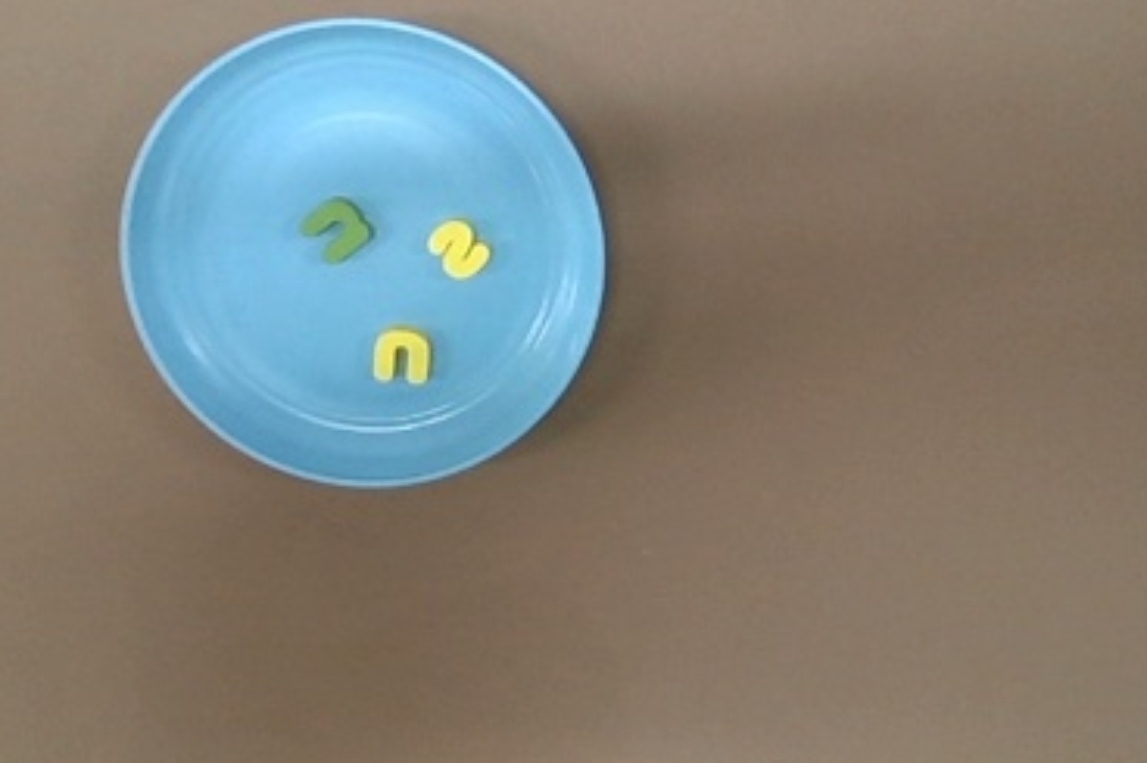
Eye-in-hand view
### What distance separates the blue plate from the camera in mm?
About 493 millimetres.

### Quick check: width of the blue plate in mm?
About 197 millimetres.

